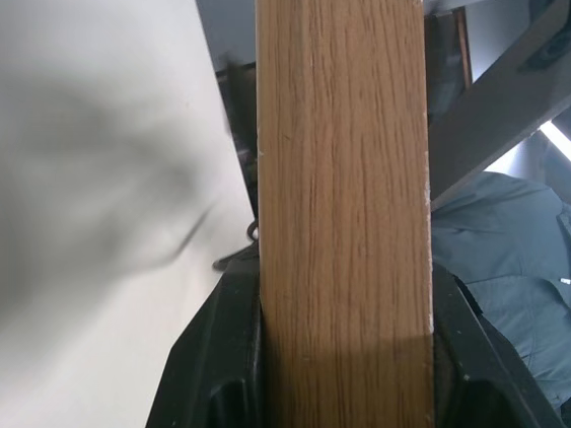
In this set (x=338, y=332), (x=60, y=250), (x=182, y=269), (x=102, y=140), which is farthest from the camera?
(x=182, y=269)

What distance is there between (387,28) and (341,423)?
6.6 centimetres

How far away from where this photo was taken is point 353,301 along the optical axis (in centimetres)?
6.4

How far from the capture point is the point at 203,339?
0.063 m

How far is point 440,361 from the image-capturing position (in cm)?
6.1

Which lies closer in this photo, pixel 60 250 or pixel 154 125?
pixel 60 250

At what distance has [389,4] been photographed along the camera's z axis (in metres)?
0.069

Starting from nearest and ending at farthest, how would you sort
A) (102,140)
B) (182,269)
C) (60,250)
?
(60,250) < (102,140) < (182,269)

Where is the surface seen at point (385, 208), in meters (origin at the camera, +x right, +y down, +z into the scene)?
(0.017, -0.001, 0.066)

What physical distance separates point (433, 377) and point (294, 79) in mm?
55

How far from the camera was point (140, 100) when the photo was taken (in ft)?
1.009

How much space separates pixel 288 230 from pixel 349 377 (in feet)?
0.084

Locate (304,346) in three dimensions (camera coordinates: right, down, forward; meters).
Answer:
(0.003, 0.022, 0.065)

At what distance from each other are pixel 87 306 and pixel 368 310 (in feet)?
0.596

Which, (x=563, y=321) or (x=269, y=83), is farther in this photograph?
(x=563, y=321)

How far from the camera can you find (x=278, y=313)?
0.217 feet

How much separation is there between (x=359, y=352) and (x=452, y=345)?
0.014m

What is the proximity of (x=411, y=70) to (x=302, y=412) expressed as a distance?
0.196ft

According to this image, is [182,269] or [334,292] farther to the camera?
[182,269]

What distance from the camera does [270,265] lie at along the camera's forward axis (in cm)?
6.8

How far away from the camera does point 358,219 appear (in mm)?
66

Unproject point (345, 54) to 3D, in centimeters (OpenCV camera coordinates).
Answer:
(1.0, -2.8, 7.0)

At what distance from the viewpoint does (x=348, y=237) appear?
2.58 inches
